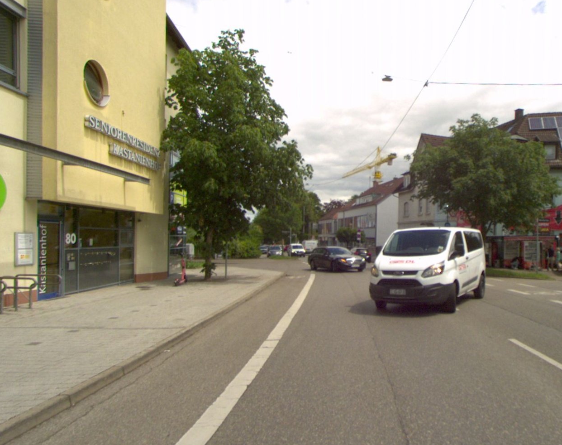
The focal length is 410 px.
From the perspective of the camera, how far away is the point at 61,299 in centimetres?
1332

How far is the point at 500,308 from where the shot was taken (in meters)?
9.85

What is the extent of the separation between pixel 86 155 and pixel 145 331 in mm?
6345

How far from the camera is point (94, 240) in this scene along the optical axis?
17.8 m

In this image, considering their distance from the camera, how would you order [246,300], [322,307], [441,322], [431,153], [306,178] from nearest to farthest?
[441,322] → [322,307] → [246,300] → [306,178] → [431,153]

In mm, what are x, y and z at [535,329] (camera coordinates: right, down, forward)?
(4983, 2085, 7082)

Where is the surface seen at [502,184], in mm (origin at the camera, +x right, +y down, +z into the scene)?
(12007, -2084, 20293)

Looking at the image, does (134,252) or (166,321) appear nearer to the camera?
(166,321)

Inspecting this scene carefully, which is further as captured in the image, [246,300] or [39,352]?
[246,300]

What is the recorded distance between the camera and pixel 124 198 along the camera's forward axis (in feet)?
48.8

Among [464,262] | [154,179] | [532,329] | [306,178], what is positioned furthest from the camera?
[306,178]

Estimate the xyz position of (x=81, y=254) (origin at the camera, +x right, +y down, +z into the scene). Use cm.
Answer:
(-583, 105, 1431)

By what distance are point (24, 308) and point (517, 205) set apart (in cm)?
2320

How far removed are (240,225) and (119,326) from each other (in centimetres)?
1039

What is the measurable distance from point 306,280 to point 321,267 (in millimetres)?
5115

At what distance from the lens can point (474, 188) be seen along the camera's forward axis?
20.9 m

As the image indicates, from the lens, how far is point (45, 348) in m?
7.70

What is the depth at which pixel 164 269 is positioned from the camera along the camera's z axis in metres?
20.3

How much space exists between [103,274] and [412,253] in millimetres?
10404

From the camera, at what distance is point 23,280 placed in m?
11.8

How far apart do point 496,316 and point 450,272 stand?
1.53 m

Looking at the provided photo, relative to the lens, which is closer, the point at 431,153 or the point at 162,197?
the point at 162,197

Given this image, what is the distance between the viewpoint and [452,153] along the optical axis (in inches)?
868
